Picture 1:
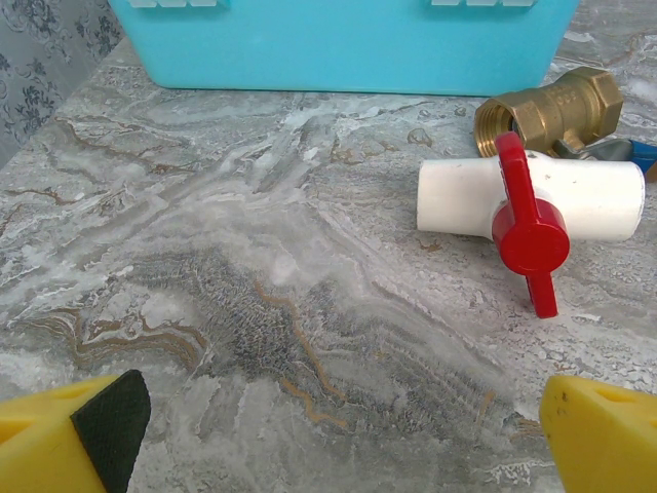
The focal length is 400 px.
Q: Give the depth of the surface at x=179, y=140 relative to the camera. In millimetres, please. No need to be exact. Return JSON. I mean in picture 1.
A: {"value_mm": 237}
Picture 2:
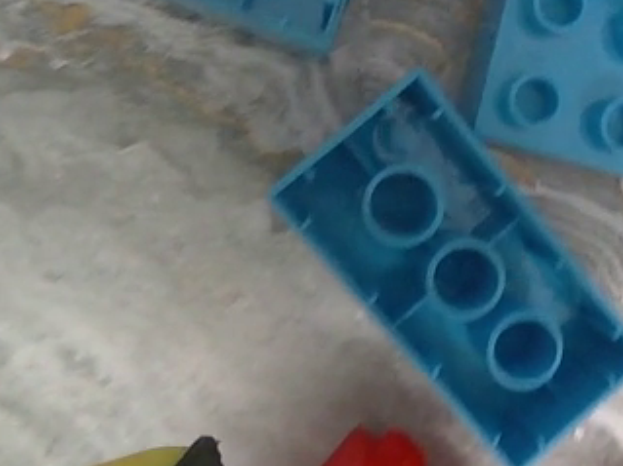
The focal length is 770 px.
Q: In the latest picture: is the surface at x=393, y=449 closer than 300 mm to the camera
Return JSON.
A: {"value": true}
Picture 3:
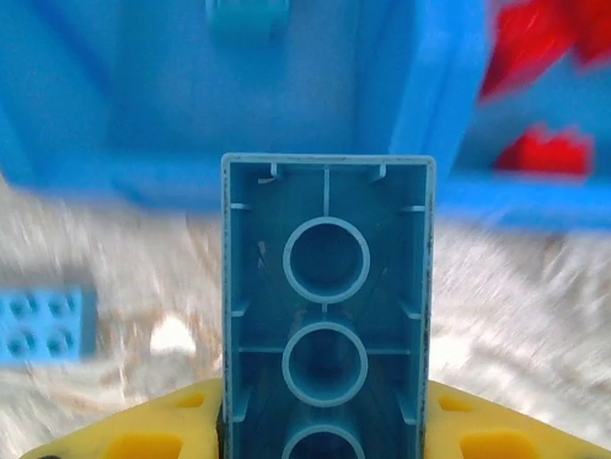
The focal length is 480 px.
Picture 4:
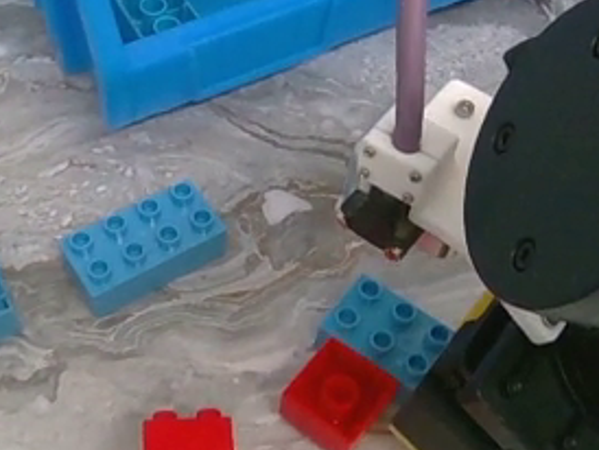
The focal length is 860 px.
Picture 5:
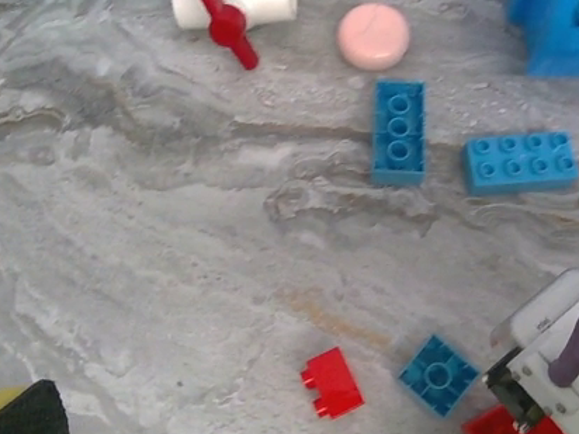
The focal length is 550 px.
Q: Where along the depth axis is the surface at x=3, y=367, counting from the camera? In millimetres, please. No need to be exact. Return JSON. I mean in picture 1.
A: {"value_mm": 159}
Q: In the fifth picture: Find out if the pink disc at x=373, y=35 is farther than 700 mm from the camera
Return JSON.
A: {"value": false}
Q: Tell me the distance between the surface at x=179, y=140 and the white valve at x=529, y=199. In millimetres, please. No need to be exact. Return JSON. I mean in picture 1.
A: {"value_mm": 195}
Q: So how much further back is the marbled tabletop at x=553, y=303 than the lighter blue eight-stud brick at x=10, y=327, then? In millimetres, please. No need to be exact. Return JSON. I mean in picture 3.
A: {"value_mm": 33}
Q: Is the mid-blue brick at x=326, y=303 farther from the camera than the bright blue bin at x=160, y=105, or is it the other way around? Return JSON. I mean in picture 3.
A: {"value": "bright blue bin"}
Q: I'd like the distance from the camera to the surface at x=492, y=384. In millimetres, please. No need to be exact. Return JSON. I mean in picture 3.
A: {"value_mm": 234}
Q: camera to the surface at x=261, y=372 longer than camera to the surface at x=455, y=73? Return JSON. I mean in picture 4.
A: {"value": false}
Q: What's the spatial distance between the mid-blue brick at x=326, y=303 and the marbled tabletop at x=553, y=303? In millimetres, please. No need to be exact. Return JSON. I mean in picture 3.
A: {"value_mm": 214}
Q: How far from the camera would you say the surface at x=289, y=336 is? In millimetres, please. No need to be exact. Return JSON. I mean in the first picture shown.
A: {"value_mm": 159}
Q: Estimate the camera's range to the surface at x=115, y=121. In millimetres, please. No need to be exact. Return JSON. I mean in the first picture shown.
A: {"value_mm": 252}
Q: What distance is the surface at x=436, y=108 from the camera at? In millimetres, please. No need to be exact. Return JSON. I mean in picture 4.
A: {"value_mm": 269}
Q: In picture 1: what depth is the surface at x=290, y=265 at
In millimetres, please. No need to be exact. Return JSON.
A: {"value_mm": 179}
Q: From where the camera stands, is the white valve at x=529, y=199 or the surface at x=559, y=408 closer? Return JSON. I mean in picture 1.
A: {"value": "surface at x=559, y=408"}
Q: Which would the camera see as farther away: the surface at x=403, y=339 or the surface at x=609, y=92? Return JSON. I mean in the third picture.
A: {"value": "surface at x=609, y=92"}
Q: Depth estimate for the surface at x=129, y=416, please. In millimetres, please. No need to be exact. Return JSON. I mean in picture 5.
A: {"value_mm": 313}
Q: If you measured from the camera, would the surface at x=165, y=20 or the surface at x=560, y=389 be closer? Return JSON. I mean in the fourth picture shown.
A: {"value": "surface at x=560, y=389"}
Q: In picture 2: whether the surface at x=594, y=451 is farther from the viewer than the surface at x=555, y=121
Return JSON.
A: {"value": true}
